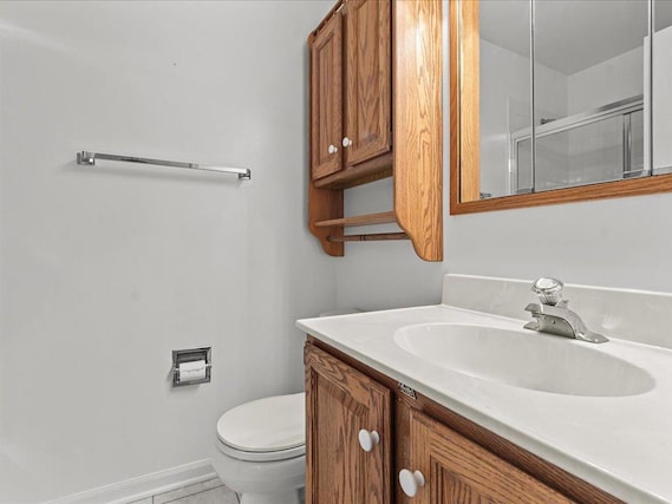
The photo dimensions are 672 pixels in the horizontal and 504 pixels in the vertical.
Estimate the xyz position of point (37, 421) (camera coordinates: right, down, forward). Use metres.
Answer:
(-1.08, 0.62, 1.27)

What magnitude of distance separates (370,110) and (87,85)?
109cm

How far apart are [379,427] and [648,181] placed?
73 centimetres

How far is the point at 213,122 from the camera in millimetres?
1587

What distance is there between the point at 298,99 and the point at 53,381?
158cm

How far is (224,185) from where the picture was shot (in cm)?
161

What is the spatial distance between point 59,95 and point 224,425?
4.43 ft

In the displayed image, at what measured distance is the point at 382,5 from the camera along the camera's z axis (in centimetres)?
121

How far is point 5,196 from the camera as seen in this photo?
4.04 ft

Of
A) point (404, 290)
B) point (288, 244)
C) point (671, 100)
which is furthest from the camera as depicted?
point (288, 244)

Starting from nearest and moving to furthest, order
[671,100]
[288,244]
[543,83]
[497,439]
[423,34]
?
[497,439]
[671,100]
[543,83]
[423,34]
[288,244]

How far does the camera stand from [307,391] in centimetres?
92

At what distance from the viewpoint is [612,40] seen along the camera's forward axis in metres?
0.86

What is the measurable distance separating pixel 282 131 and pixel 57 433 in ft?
5.05

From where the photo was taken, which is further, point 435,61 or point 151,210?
point 151,210

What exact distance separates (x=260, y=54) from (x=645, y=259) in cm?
164

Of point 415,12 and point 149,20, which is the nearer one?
point 415,12

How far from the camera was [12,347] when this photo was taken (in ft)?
4.07

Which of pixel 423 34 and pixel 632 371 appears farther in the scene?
pixel 423 34

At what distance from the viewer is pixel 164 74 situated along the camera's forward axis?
4.90ft

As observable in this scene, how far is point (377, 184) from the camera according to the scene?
159 centimetres

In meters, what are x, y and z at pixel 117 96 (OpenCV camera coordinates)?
(-0.87, -0.62, 1.41)

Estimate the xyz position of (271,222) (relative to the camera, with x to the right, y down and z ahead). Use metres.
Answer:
(-0.31, -0.14, 1.72)
